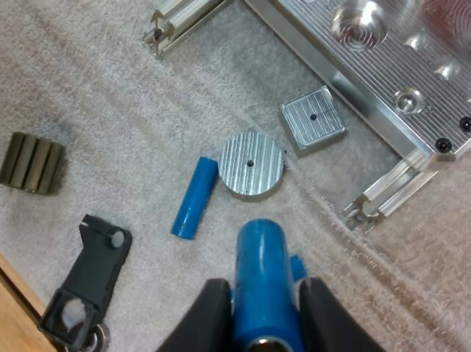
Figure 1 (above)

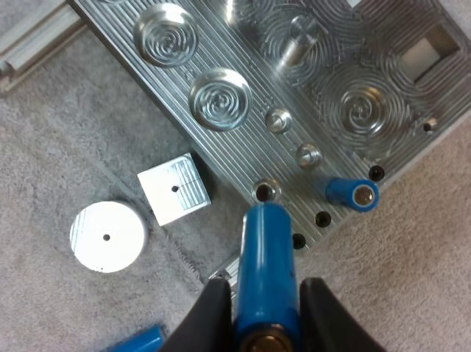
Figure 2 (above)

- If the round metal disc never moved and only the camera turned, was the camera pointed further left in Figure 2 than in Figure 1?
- no
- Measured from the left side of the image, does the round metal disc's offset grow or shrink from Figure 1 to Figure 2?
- shrink
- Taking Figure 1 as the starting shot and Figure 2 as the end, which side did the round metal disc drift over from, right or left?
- right
